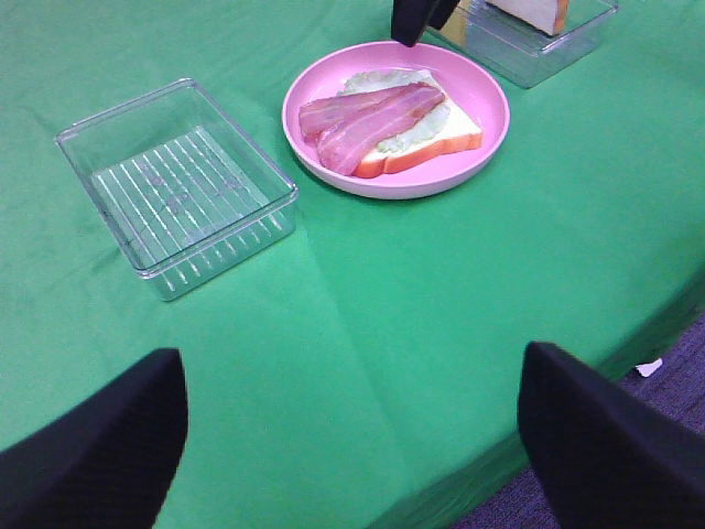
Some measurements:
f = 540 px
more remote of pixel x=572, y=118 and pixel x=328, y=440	pixel x=572, y=118
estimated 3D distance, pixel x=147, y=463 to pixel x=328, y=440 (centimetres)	27.0
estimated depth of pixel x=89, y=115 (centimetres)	56.8
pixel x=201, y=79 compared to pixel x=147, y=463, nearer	pixel x=147, y=463
